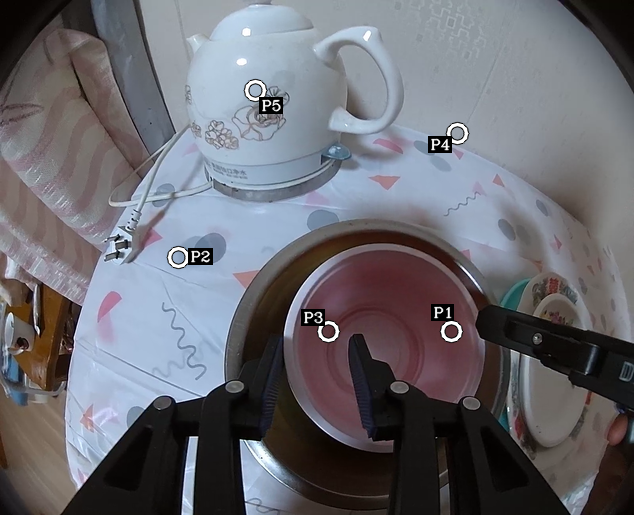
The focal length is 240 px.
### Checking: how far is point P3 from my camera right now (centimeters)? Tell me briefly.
I'd estimate 15.7 cm.

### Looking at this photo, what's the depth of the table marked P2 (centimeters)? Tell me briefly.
Around 19.2 cm.

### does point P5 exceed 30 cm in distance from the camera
nope

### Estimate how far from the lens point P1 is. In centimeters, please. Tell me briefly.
13.4 cm from the camera.

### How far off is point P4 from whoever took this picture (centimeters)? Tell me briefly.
That's 26.7 cm.

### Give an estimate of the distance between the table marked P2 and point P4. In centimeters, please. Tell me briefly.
About 38.8 cm apart.

